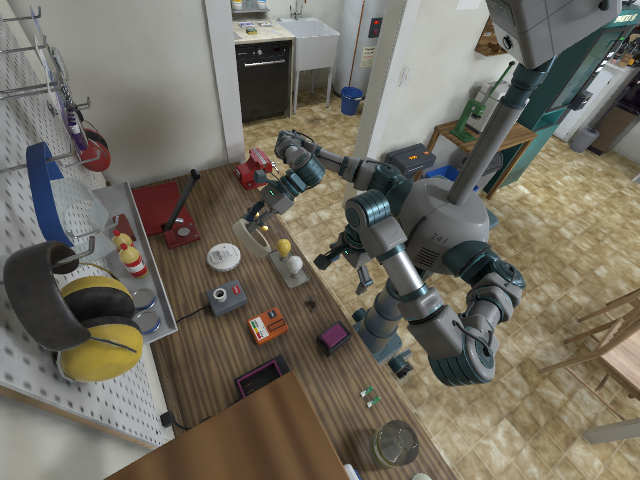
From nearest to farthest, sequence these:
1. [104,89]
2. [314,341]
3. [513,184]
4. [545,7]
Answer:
[545,7] → [314,341] → [104,89] → [513,184]

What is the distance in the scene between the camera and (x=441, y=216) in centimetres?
83.3

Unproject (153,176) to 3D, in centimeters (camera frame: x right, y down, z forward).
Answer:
(-83.8, -32.0, 153.7)

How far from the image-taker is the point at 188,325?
1084 mm

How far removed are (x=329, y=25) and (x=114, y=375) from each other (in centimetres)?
456.4

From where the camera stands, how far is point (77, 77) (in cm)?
111.5

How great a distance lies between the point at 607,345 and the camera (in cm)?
162.1

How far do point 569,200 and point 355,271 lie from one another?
2673 mm

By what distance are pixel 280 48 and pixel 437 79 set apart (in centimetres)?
179.5

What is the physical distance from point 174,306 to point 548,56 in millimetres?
1239

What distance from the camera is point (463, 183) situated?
0.804 meters

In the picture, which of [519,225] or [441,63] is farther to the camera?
[519,225]

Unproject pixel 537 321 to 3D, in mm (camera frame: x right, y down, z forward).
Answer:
(1634, 612, 2294)

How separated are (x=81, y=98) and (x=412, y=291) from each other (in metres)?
1.394

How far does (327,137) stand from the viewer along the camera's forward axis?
360.6cm

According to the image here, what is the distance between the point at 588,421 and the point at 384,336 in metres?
1.580

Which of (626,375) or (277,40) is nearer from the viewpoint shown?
(626,375)

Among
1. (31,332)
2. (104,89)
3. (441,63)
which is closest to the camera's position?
(31,332)

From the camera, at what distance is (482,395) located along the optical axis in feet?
6.261

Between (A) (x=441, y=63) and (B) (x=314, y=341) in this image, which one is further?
(A) (x=441, y=63)

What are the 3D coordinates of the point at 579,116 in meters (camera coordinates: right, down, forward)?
(3.310, -1.575, 3.895)

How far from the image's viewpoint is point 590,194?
3.425m

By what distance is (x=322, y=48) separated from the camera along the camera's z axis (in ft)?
11.199
